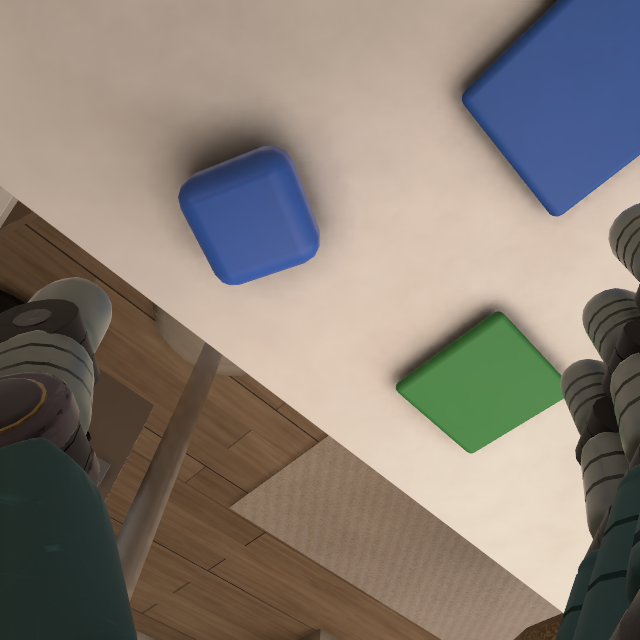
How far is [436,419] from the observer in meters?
0.482

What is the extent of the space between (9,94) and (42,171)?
0.193ft

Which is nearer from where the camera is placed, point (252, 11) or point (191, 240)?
point (252, 11)

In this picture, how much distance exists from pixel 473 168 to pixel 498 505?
0.422 meters

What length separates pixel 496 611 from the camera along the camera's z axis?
82.89 inches

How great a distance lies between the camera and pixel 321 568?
78.58 inches

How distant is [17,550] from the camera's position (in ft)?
0.288

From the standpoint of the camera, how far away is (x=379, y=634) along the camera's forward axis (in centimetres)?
225.4

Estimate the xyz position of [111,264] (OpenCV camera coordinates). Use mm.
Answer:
(-194, -52, 427)

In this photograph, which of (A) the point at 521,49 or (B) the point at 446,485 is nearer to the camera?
(A) the point at 521,49

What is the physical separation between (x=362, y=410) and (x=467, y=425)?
112mm

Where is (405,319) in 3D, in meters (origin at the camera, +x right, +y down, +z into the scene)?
(0.083, 0.000, 0.447)

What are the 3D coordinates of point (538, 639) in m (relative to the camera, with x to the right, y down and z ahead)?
(0.530, 0.775, 1.112)

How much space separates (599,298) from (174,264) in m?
0.346

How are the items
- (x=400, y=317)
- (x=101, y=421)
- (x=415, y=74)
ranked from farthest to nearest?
(x=101, y=421), (x=400, y=317), (x=415, y=74)

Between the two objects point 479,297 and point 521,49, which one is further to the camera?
point 479,297

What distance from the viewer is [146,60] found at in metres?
0.342

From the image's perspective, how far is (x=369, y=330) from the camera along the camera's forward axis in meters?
0.454

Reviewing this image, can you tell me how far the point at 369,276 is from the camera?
1.394 feet

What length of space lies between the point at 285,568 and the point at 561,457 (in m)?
1.792

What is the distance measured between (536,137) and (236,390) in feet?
4.289

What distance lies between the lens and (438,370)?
17.72 inches

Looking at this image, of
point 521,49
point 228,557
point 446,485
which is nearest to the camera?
point 521,49
